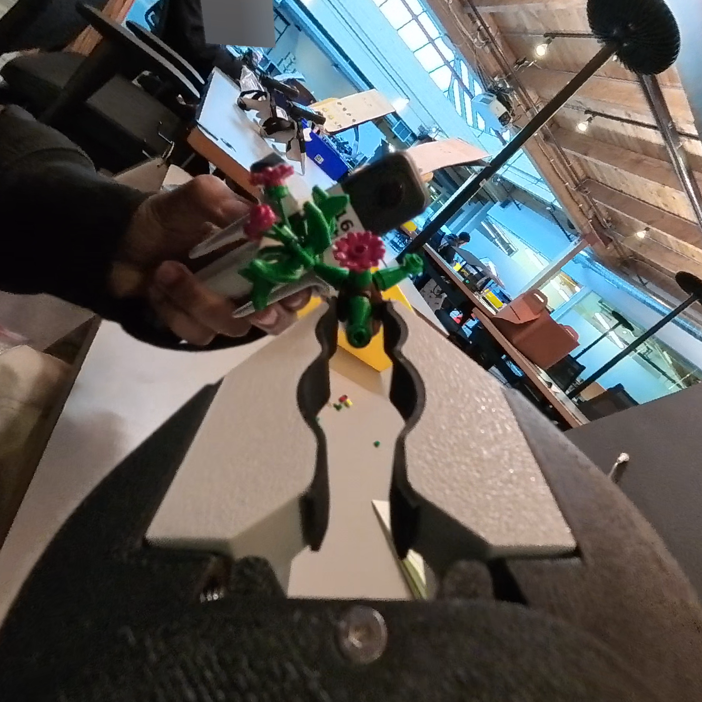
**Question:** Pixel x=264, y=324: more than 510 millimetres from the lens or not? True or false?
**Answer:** False.

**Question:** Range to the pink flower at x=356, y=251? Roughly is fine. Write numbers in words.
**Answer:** One hundred twenty-four millimetres.

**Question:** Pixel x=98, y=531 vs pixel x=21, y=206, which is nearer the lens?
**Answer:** Pixel x=98, y=531.

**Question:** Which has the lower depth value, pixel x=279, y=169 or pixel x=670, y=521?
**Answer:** Pixel x=279, y=169.

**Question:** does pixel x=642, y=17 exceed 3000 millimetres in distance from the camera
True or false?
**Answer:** False.

